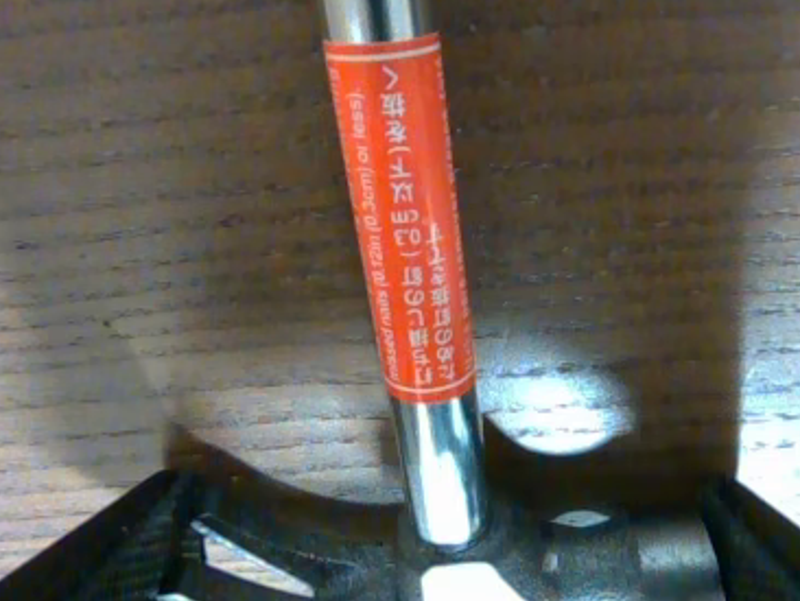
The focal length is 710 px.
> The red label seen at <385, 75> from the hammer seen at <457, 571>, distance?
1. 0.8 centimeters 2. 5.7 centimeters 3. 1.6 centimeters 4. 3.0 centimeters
2
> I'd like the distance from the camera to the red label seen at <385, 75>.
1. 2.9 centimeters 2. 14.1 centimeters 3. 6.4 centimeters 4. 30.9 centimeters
3
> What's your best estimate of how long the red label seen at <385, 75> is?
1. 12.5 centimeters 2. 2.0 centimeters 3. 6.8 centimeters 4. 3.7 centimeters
4
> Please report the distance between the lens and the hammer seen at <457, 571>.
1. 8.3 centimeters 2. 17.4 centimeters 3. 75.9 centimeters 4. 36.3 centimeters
1
